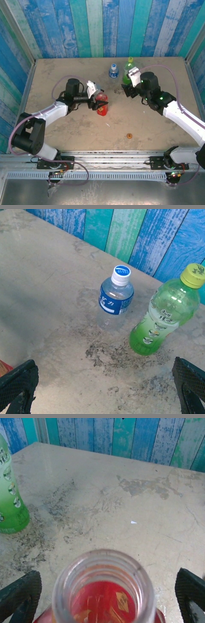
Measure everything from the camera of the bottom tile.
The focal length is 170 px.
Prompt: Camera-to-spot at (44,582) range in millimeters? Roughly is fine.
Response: 266mm.

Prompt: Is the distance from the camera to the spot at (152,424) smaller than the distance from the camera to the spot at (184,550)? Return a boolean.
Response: False

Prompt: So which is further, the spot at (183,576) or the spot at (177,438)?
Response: The spot at (177,438).

